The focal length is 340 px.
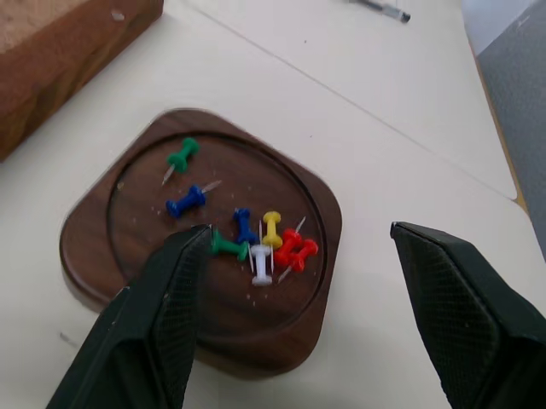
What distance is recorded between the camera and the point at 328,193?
0.529 feet

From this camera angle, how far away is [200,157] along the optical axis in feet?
0.485

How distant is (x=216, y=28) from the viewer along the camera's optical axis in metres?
0.213

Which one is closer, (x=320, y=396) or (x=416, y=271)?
(x=416, y=271)

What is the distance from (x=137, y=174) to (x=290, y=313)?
7.9 cm

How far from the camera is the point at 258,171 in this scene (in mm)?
157

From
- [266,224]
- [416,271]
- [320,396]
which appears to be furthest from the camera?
[266,224]

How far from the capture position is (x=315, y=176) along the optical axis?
0.539ft

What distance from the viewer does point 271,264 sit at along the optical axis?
0.131 metres

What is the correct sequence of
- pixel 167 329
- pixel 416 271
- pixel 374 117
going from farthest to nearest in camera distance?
pixel 374 117, pixel 416 271, pixel 167 329

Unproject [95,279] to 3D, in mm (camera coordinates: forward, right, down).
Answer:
(98, -51, 22)

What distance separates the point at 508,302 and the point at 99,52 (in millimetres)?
167

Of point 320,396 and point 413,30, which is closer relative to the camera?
point 320,396

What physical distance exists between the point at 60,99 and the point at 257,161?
0.085 m

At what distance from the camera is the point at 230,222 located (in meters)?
0.138

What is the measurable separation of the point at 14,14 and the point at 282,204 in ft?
0.435

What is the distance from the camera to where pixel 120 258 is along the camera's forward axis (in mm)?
107

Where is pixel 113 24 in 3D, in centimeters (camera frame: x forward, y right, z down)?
(15.1, -7.0, -8.2)

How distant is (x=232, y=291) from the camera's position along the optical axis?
0.394 feet

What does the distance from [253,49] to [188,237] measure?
6.72 inches

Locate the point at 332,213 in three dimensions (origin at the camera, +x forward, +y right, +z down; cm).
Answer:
(15.6, 3.0, 0.4)

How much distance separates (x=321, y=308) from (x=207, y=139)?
8.8cm

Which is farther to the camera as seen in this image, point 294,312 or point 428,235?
point 294,312
